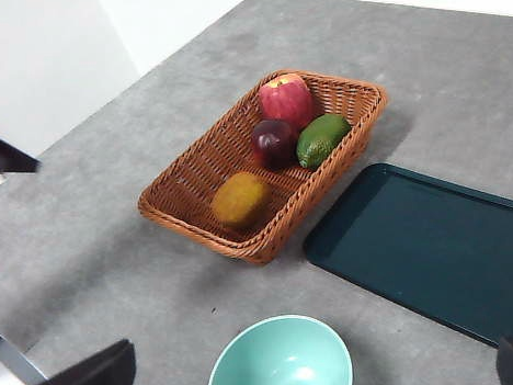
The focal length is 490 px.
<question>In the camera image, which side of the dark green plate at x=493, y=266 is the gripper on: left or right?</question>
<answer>left</answer>
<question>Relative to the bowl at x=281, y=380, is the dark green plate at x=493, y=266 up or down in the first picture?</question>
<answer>up</answer>
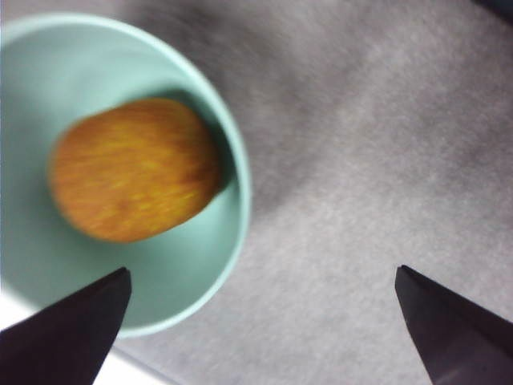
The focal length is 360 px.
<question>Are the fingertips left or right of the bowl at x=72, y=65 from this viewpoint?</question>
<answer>right</answer>
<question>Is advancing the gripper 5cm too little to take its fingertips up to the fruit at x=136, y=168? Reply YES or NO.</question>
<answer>NO</answer>
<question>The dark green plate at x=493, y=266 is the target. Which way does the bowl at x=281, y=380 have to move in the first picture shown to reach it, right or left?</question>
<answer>right</answer>
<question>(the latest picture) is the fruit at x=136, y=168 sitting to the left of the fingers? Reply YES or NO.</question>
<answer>YES</answer>
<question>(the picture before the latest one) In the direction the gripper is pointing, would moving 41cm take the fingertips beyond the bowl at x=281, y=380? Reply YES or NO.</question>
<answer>YES</answer>
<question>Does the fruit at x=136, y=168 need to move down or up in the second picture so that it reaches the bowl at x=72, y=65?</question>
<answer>up</answer>
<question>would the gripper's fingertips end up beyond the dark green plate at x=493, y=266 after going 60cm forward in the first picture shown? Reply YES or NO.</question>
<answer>YES</answer>
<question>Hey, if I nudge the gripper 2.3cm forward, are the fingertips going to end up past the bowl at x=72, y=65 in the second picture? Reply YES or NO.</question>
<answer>NO</answer>
